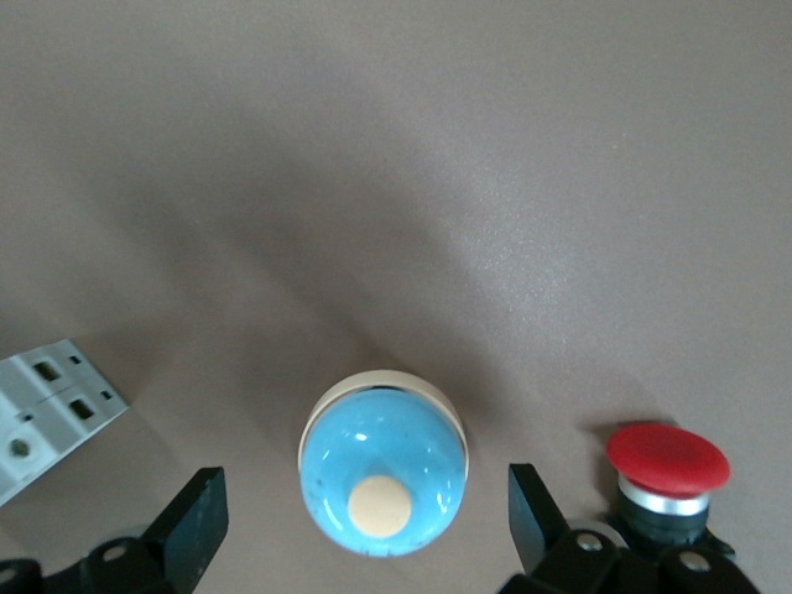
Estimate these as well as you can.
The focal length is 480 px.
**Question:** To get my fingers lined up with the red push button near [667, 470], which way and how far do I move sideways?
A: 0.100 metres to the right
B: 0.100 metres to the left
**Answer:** A

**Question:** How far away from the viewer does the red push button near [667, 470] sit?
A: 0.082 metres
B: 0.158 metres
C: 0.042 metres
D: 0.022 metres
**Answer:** B

